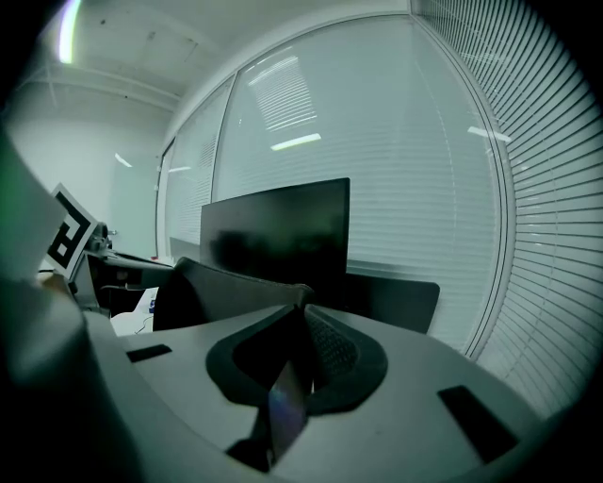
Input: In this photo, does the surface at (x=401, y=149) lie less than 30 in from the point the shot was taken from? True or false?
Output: True.
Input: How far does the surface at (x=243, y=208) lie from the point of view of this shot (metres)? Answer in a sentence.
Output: The camera is separated from the surface at (x=243, y=208) by 0.362 m.
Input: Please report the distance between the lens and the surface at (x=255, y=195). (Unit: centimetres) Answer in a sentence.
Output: Measured from the camera, the surface at (x=255, y=195) is 33.8 cm away.
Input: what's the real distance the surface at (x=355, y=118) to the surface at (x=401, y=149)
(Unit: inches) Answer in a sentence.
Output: Measured point to point, the surface at (x=355, y=118) and the surface at (x=401, y=149) are 7.3 in apart.
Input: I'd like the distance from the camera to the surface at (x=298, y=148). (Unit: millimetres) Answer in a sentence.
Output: Relative to the camera, the surface at (x=298, y=148) sits at a depth of 471 mm.
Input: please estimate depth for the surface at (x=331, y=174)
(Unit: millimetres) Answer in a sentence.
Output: In camera coordinates, the surface at (x=331, y=174) has a depth of 425 mm.
